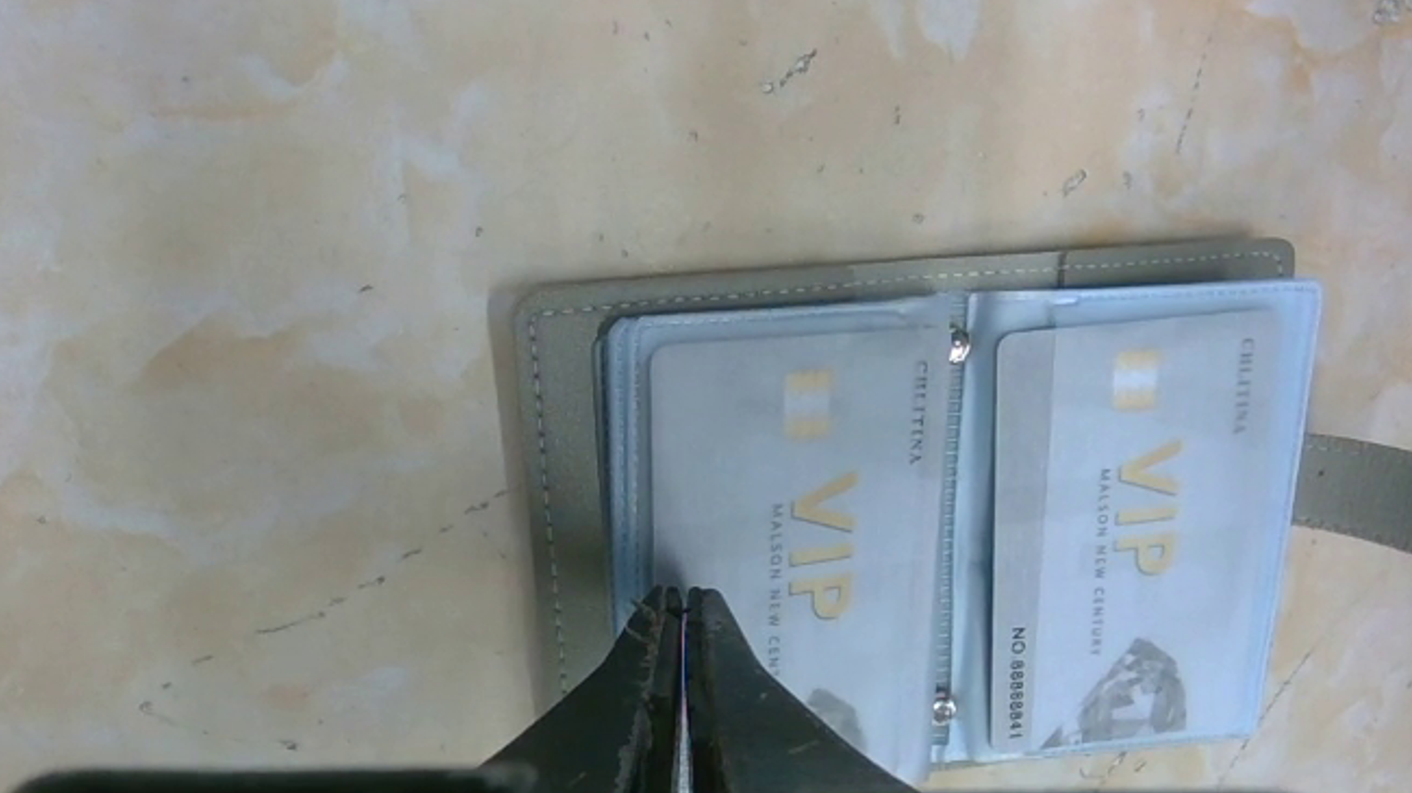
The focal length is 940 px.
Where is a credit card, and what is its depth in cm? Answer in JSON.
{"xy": [1150, 416], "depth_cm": 17.3}
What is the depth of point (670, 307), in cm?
15.0
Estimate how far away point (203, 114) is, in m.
0.121
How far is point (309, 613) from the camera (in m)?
0.142
